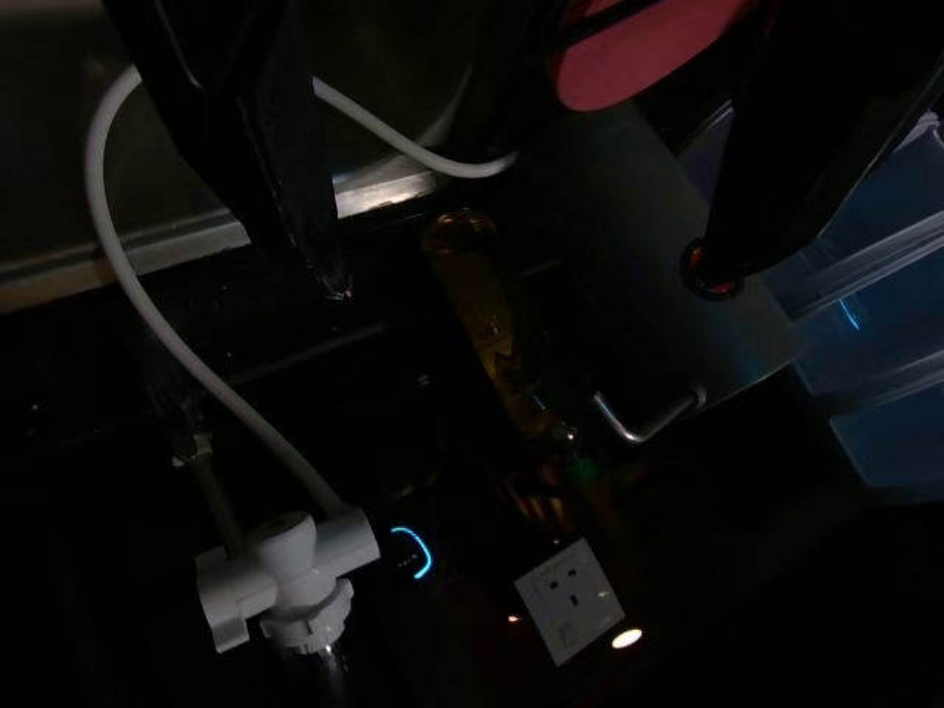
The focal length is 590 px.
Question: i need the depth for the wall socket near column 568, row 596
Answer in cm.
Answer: 52.0 cm

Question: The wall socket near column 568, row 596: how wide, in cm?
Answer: 7.4 cm

